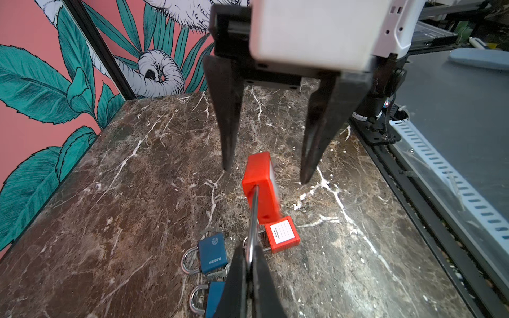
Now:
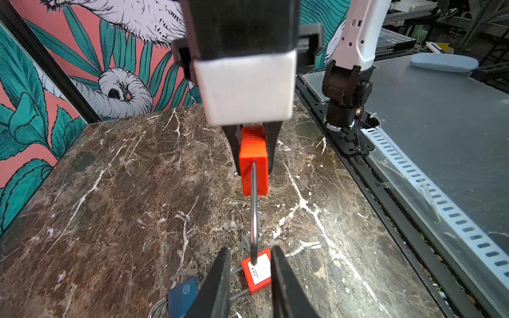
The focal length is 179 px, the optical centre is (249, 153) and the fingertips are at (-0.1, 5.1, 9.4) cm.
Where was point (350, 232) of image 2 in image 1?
[369, 212]
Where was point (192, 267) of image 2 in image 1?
[219, 225]
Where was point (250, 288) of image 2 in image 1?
[271, 246]
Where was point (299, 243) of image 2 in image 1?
[318, 217]
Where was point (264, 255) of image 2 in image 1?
[285, 221]
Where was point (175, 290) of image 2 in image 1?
[205, 241]
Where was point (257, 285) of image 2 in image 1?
[278, 244]
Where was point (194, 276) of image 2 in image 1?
[221, 233]
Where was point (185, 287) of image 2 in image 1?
[214, 239]
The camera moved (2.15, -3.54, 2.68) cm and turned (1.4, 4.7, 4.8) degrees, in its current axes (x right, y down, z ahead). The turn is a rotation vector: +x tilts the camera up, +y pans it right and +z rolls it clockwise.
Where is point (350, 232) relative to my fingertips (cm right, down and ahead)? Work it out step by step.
Same point in image 1: (369, 212)
Lens distortion: small
Without the rotation = (369, 212) rotated by (-1.4, -4.7, -4.8) degrees = (354, 205)
Parallax in y = 205 - 232 = -27 px
Pixels from centre = 205 - 153 = 52 px
Depth = (focal length × move down - pixels from centre × move ahead) / parallax = (179 × (-3.54) - 52 × 2.68) / (-27) = (-633.66 - 139.36) / (-27) = -773.02 / (-27) = 28.6 cm
Right of the camera ≈ 16.3 cm
Down from the camera ≈ 11.9 cm
Offset = (right, down, depth) - fingertips = (16.3, 11.9, 28.6) - (-0.1, 5.1, 9.4) = (16.4, 6.8, 19.2) cm
Is that point where the fingertips would close? no
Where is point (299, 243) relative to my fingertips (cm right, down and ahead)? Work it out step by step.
Same point in image 1: (318, 217)
Lens distortion: small
Without the rotation = (318, 217) rotated by (-1.4, -4.7, -4.8) degrees = (307, 215)
Parallax in y = 215 - 243 = -28 px
Pixels from centre = 215 - 153 = 62 px
Depth = (focal length × move down - pixels from centre × move ahead) / parallax = (179 × (-3.54) - 62 × 2.68) / (-28) = (-633.66 - 166.16) / (-28) = -799.82 / (-28) = 28.6 cm
Right of the camera ≈ 8.0 cm
Down from the camera ≈ 13.6 cm
Offset = (right, down, depth) - fingertips = (8.0, 13.6, 28.6) - (-0.1, 5.1, 9.4) = (8.1, 8.5, 19.2) cm
Is that point where the fingertips would close? no
